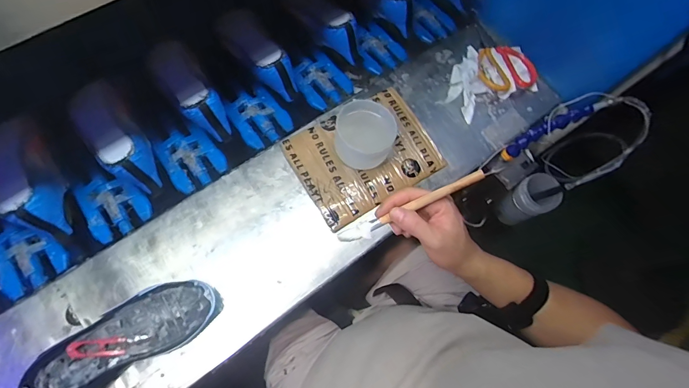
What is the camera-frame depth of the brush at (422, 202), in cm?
41.6
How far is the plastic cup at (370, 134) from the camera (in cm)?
58.4
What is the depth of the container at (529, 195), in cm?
72.3
